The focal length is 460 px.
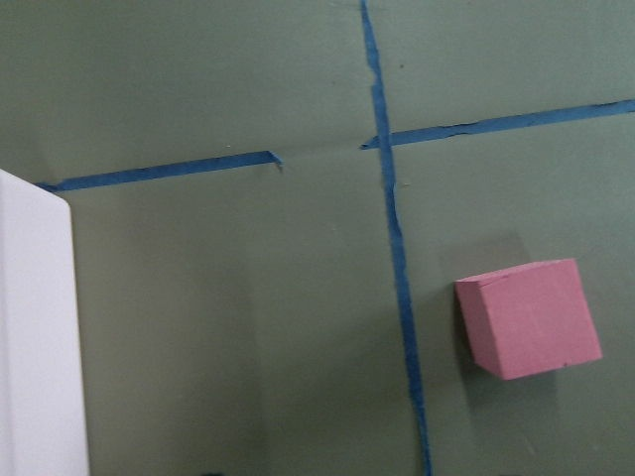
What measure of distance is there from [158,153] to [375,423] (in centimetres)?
26.6

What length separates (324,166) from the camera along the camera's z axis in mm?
357

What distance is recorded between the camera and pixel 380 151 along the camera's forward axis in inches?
14.02

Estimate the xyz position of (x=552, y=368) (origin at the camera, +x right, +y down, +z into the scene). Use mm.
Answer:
(140, 79, 275)

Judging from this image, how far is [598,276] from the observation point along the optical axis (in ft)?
1.11

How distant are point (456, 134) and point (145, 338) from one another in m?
0.29

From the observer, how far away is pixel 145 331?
1.153 ft

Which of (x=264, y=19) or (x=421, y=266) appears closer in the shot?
(x=421, y=266)

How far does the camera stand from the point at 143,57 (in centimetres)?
37.4

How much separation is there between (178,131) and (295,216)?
0.384 ft

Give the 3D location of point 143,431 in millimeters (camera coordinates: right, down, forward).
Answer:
(-131, 147, 344)

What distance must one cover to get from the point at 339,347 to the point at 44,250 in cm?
22.0

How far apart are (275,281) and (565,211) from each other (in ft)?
0.74

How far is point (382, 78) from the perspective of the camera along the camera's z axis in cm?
36.2

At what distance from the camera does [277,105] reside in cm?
36.4

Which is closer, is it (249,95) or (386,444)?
(386,444)

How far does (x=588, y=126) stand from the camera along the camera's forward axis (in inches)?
13.77

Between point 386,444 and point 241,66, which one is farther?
point 241,66

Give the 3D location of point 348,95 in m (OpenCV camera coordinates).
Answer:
(0.024, -0.111, 0.362)

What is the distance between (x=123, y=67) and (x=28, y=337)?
0.22 m

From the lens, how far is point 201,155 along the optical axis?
36.3cm
